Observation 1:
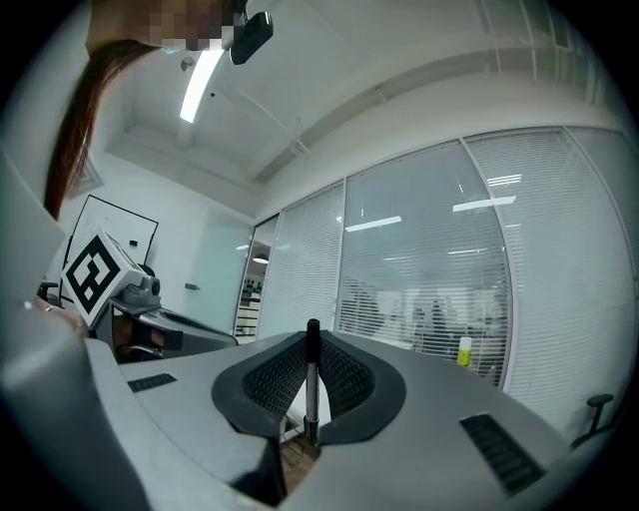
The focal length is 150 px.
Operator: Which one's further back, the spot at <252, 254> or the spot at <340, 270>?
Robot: the spot at <252, 254>
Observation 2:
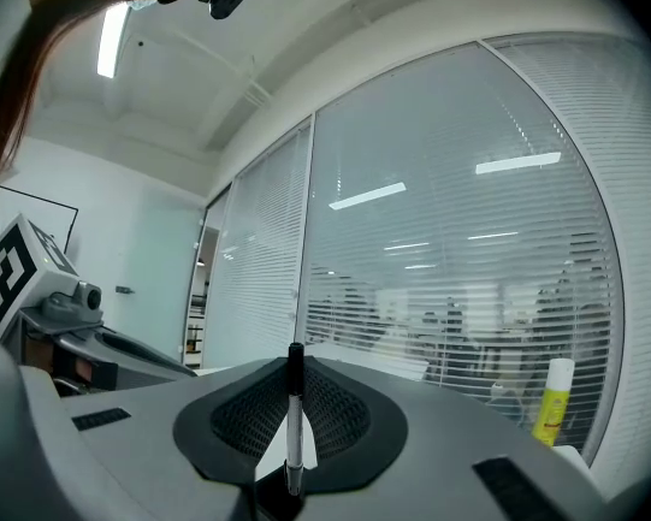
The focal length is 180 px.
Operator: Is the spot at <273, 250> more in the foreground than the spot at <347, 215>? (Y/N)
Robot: N
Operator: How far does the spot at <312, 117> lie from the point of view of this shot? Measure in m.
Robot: That's 1.02 m.
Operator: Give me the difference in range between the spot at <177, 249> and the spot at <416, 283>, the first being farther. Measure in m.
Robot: It's 1.33 m farther away.
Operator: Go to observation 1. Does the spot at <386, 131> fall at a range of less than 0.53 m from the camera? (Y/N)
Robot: N
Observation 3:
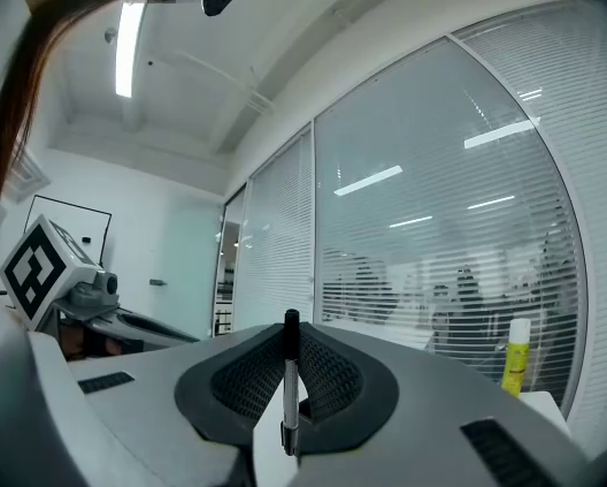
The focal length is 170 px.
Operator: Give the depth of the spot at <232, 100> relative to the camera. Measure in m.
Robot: The camera is 1.79 m from the spot at <232, 100>.
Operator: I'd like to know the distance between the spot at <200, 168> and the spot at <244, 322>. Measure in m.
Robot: Just about 2.44 m.
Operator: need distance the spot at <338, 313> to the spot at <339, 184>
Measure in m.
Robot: Just about 0.65 m.
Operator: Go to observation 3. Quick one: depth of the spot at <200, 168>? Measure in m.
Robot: Around 2.42 m.
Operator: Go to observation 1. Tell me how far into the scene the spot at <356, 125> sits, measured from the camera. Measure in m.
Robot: I'd estimate 1.55 m.
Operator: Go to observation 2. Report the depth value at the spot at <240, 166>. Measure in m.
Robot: 1.59 m from the camera.
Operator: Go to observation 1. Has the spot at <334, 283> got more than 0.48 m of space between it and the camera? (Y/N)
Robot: Y
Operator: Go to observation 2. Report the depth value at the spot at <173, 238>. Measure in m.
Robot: Depth: 1.80 m.
